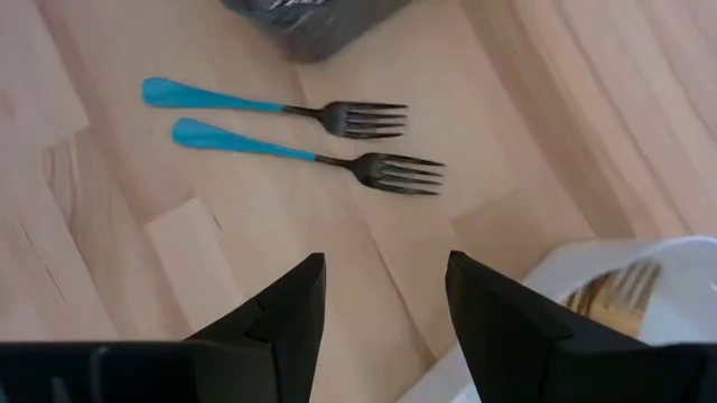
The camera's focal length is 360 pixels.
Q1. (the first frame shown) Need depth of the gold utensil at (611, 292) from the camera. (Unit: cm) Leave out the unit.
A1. 19.2

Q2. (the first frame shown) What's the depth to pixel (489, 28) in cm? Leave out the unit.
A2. 22.2

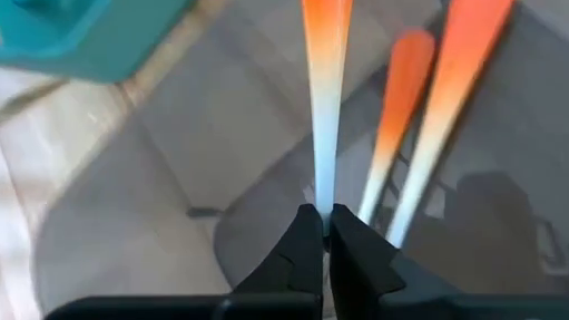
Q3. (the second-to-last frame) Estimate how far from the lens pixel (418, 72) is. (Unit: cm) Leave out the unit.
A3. 22.6

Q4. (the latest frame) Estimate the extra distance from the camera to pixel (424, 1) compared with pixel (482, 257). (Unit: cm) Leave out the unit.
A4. 2.1

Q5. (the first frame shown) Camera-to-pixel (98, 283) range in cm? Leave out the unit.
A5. 24.5

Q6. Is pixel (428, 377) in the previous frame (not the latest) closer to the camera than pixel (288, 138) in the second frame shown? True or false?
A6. false

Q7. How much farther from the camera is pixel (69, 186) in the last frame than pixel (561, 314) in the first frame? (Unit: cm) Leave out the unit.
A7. 19.2

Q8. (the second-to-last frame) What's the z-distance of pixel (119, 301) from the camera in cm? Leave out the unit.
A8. 24.4

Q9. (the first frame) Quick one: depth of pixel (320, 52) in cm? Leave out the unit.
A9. 23.1

